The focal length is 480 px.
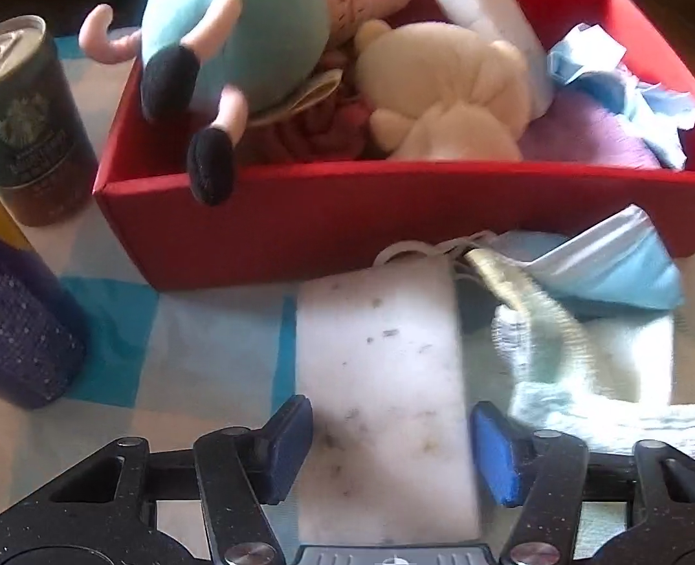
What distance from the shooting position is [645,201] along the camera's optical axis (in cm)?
16.7

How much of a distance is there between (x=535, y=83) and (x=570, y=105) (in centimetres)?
2.6

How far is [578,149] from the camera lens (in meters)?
0.214

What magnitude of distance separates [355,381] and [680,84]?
0.774 feet

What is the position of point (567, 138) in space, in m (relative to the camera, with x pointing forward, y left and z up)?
(0.220, -0.110, 0.074)

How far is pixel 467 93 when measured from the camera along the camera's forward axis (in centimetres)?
18.3

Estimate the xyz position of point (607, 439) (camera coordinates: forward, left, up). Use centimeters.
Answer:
(12.3, -7.6, -4.6)

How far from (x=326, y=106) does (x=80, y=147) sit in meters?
0.118

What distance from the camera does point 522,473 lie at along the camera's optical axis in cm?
9.1

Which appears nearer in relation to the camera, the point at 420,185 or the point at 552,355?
the point at 552,355

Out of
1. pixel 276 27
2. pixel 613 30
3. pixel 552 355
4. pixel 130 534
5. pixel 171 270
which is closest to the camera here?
pixel 130 534

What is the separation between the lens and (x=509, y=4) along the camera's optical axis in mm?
224

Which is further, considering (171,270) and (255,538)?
(171,270)

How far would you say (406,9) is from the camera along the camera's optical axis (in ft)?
0.785

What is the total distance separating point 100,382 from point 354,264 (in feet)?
0.378

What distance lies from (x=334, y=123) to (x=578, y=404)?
5.47 inches

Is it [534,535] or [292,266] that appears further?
[292,266]

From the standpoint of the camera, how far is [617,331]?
0.157 m

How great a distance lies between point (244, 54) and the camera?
15.0 cm

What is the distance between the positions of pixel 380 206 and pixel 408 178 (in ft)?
0.053

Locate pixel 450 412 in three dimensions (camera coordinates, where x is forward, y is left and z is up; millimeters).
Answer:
(147, -32, -41)

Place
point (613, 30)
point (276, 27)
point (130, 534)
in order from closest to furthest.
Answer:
1. point (130, 534)
2. point (276, 27)
3. point (613, 30)

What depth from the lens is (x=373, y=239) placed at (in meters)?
0.178
